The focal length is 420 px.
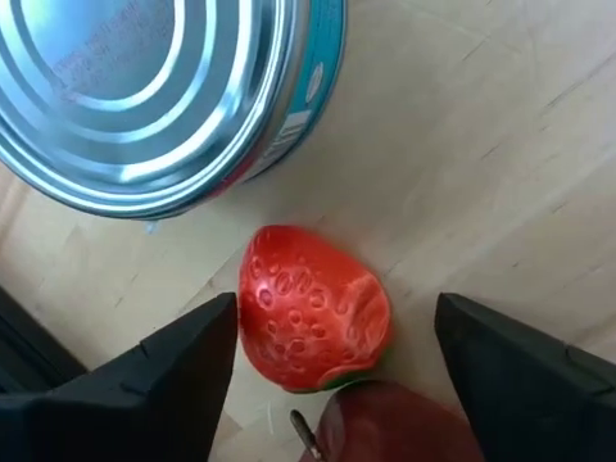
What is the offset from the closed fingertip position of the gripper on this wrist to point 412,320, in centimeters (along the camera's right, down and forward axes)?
(2.0, 0.5, 0.5)

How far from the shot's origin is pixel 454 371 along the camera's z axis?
0.10 metres

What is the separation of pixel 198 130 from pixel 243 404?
102 mm

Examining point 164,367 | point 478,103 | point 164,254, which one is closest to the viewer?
point 164,367

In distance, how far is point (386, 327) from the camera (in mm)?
102

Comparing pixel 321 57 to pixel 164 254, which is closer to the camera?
pixel 321 57

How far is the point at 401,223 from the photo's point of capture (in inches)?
4.21

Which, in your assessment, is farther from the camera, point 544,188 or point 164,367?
point 544,188

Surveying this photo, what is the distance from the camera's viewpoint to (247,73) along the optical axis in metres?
0.07

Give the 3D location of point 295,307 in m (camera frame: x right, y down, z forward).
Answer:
(-0.003, 0.018, 0.098)

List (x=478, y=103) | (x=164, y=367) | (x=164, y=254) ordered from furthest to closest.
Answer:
(x=164, y=254) > (x=478, y=103) > (x=164, y=367)

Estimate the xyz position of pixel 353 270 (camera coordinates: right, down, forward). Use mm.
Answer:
(11, 10, 102)

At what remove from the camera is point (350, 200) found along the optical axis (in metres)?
0.11

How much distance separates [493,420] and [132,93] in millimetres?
94

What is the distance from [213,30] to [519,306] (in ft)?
0.31

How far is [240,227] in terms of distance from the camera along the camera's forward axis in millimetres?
120

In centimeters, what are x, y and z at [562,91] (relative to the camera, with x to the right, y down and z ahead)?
(5.4, -2.9, 8.8)

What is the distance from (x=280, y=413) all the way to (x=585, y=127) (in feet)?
0.39

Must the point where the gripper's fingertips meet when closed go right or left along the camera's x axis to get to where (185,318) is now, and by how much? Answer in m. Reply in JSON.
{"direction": "left", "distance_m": 0.034}

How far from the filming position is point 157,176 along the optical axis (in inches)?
3.20

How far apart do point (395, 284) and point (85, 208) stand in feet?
0.26

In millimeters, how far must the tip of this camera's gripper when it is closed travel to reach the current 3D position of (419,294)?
21

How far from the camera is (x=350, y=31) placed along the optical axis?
95 millimetres

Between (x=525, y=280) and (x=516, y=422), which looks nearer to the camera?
(x=516, y=422)

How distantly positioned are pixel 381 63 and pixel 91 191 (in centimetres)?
7.0

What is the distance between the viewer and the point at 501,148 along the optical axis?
9.5 centimetres

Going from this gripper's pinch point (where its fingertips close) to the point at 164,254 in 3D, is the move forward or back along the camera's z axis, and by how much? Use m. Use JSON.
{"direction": "forward", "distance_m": 0.020}
